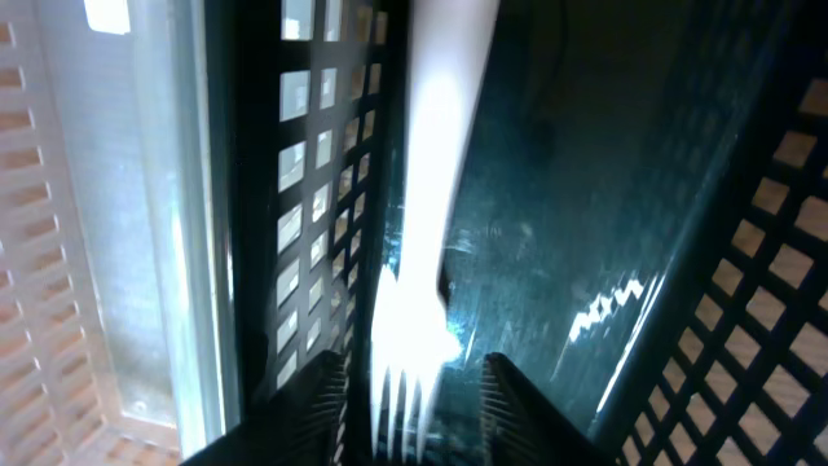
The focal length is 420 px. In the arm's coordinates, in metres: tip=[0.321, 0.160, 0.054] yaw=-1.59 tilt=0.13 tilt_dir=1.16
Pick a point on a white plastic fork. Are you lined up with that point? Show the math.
White plastic fork: pixel (434, 168)
Spot straight below the gripper: (430, 268)
Offset right in the image ≈ 0.000 m
Offset up in the image ≈ 0.036 m
Image right, in the arm's axes = (cos(yaw), sin(yaw)) = (cos(-1.59), sin(-1.59)) = (-0.019, -1.000)
Image up, in the arm's axes = (-sin(yaw), cos(yaw)) = (1.000, -0.019)
Move = offset right * image right + offset up * image up = 0.000 * (-0.019, -1.000) + 0.036 * (1.000, -0.019) = (0.036, -0.001) m
Target = tip + move = (0.321, 0.160) + (0.036, -0.001) = (0.357, 0.159) m
Length of the move = sqrt(0.036^2 + (-0.001)^2) = 0.036 m
Lined up (within 0.02 m)? 0.036 >= 0.02, so no
